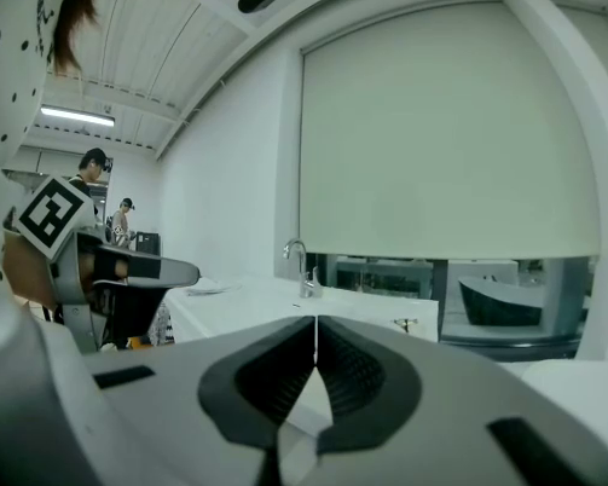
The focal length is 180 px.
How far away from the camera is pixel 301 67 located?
1.031 m

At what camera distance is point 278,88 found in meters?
0.952

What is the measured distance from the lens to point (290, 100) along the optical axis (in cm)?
98.9

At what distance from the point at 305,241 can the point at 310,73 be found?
121.8cm

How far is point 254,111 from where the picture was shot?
109.4cm

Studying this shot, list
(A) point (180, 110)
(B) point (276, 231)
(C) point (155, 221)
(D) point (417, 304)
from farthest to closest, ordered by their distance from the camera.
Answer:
1. (C) point (155, 221)
2. (A) point (180, 110)
3. (B) point (276, 231)
4. (D) point (417, 304)

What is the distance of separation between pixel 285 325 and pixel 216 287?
0.856 m

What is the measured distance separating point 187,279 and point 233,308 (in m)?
0.613

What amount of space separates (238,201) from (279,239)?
1.411ft

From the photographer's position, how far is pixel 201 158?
1.612 m

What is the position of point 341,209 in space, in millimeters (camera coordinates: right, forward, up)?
(193, 914, 170)

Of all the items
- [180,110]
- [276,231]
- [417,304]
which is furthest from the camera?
[180,110]

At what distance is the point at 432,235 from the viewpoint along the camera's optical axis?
658 millimetres

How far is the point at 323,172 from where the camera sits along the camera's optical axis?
97.1 centimetres

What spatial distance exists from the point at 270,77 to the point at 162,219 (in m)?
2.675

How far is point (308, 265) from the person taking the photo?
117.5cm

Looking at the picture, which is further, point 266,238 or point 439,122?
point 266,238

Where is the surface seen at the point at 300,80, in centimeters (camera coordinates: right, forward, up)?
(-5.0, 103.6, 118.1)

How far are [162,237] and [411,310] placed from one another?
3267 millimetres

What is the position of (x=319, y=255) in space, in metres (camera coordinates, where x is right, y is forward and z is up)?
(0.110, 1.287, -0.091)

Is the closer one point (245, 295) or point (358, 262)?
point (245, 295)

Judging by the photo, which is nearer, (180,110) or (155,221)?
(180,110)

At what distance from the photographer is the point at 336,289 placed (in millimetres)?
760
